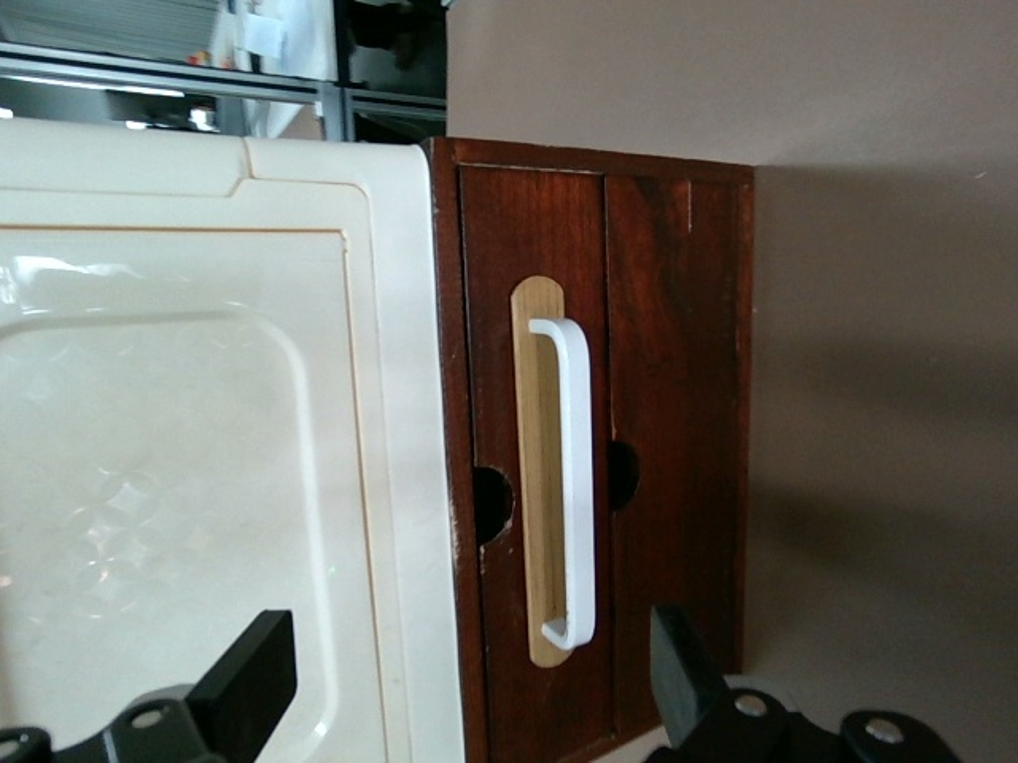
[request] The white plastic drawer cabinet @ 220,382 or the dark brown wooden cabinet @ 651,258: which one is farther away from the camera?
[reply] the dark brown wooden cabinet
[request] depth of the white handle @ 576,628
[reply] around 0.308 metres
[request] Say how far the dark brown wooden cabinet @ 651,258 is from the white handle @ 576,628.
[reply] around 0.198 metres
